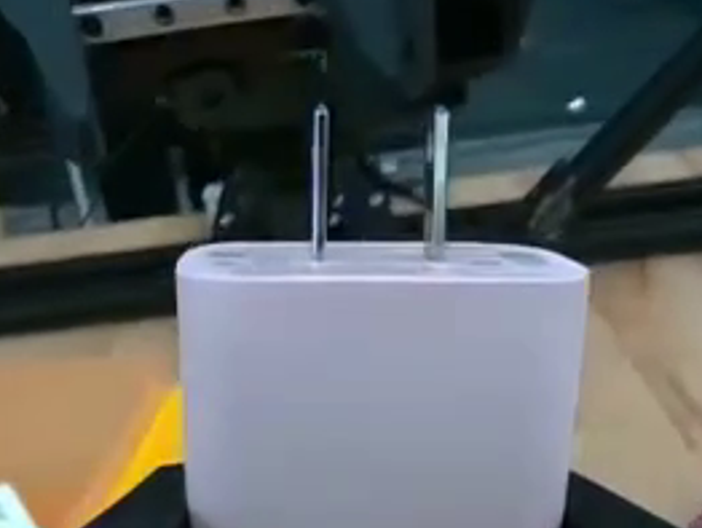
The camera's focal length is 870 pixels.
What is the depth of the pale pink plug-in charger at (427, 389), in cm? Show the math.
True span ≈ 3.7 cm
Endpoints: (183, 389), (577, 389)
Apparent span = 577 − 183 = 394 px
Depth = focal length × true span / apparent span = 870 × 3.7 / 394 = 8.2 cm
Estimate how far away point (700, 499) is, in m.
0.34
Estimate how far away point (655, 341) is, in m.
0.45
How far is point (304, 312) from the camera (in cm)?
7.8
